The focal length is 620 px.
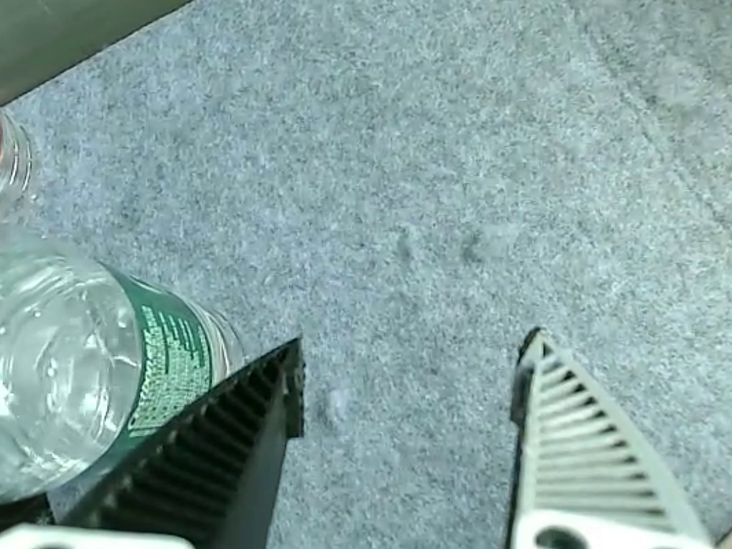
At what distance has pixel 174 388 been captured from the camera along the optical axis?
0.176m

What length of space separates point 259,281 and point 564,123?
0.504 ft

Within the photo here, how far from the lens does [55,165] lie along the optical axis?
0.977 feet

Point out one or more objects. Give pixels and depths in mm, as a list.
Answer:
- bottle [24,387]: 130 mm

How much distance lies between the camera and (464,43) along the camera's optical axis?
292mm

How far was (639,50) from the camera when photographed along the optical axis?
0.933 feet

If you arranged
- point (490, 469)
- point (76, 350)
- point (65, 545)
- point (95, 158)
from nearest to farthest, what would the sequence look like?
point (65, 545), point (76, 350), point (490, 469), point (95, 158)

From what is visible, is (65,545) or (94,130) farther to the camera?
(94,130)

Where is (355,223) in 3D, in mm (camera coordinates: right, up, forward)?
(-5, 23, 280)

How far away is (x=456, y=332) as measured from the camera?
266 millimetres

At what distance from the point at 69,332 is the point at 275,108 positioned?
181mm

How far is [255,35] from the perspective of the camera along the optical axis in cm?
30.2

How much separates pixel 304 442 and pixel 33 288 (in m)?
0.152

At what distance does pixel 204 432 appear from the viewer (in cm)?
10.3

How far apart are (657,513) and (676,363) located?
0.635 feet

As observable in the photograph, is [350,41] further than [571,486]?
Yes

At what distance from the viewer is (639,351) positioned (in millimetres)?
259

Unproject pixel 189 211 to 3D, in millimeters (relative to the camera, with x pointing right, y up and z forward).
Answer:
(-83, 30, 288)
